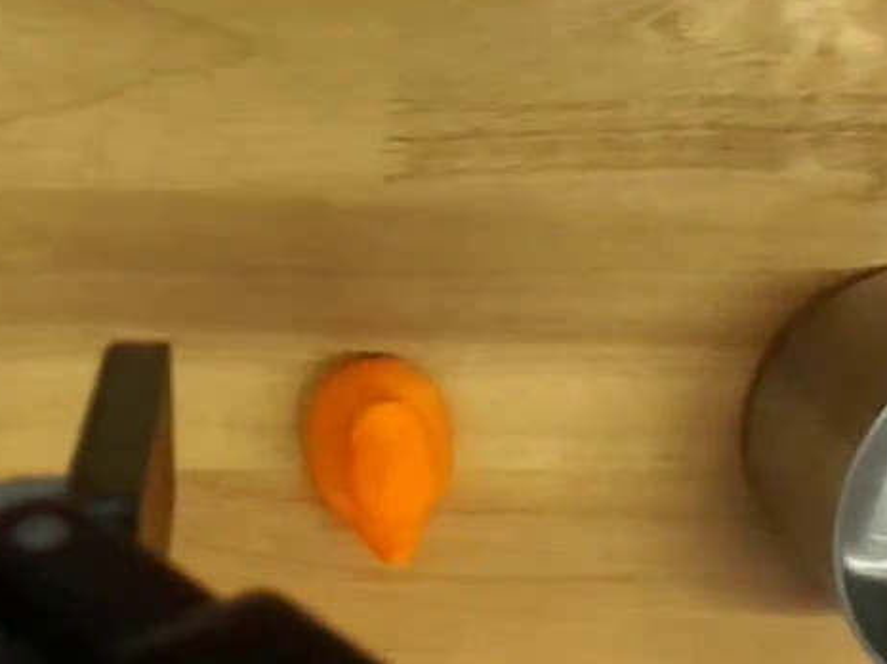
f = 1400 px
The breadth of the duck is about 38 mm.
